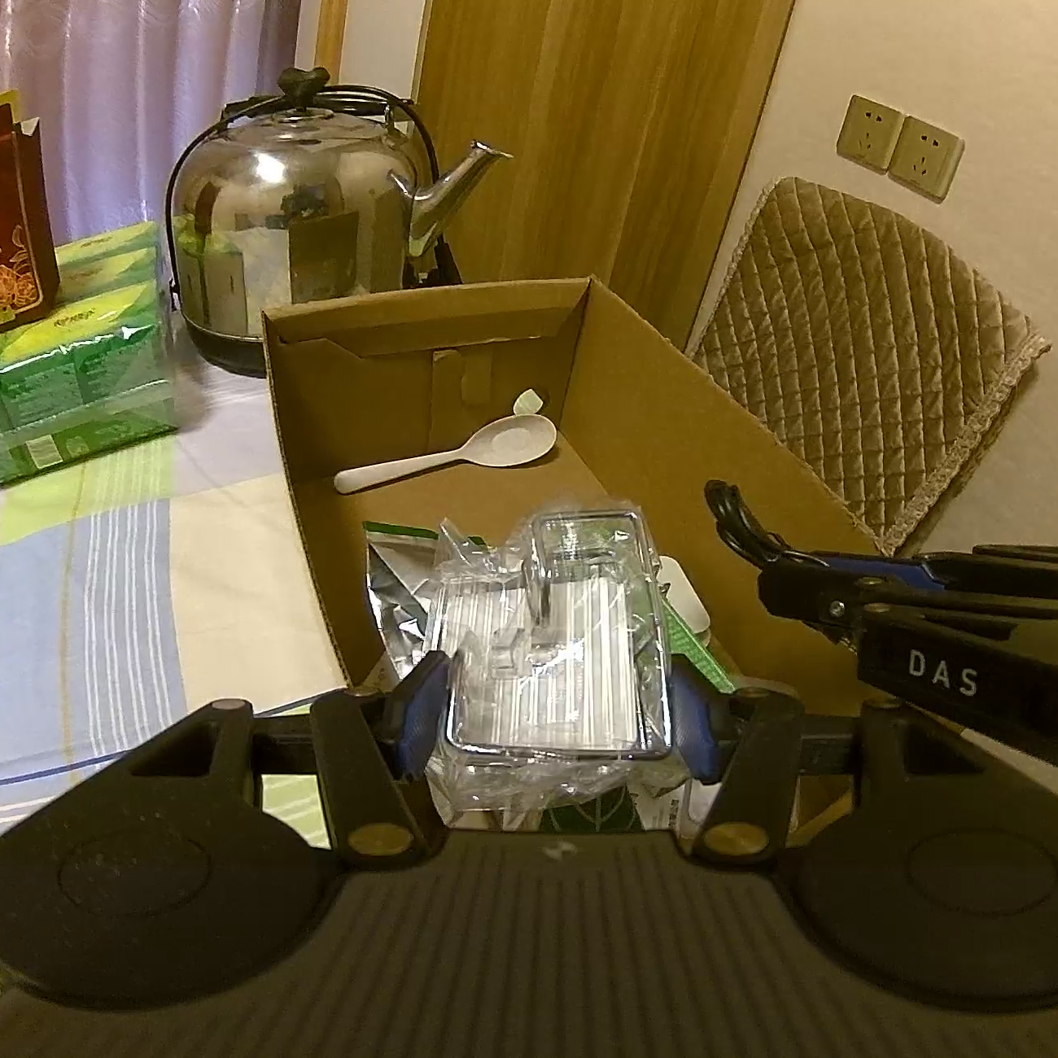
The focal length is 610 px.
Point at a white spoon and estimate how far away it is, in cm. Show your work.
Location: (518, 439)
Edges: (336, 489), (555, 429)
Size in pixels = sqrt((555 - 336)^2 + (489 - 429)^2) = 227 px
True size: about 15.4 cm
Depth = focal length * true size / size in pixels = 610 * 15.4 / 227 = 41.4 cm
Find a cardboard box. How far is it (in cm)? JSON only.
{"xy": [378, 376], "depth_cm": 34.1}
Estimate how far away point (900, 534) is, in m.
0.613
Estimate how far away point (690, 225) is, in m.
0.767
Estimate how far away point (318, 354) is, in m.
0.311
